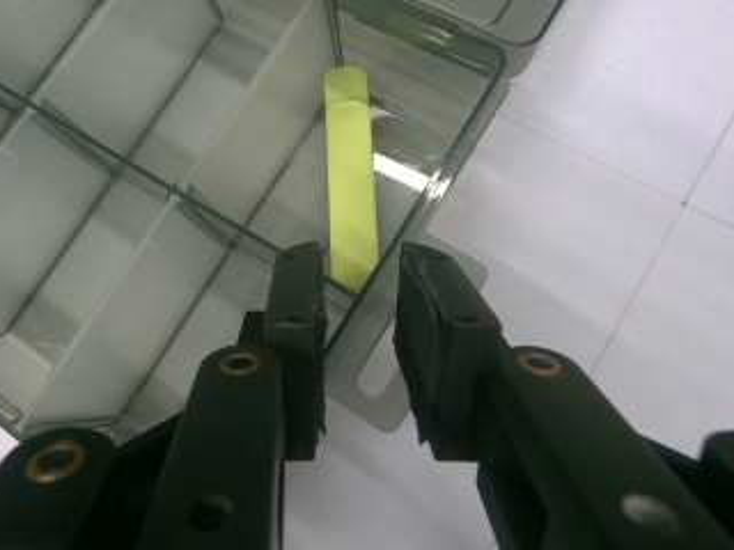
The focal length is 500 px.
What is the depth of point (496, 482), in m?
0.069
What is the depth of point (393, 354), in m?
0.140
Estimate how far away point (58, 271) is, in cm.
16.0
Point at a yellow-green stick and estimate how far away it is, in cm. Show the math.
Location: (349, 173)
Endpoints: (328, 180), (374, 179)
Size in the image = √((374 - 328)² + (180 - 179)²) = 46 px
Real size ≈ 1.3 cm
Distance = focal length × real size / size in the image = 500 × 1.3 / 46 = 14.1 cm
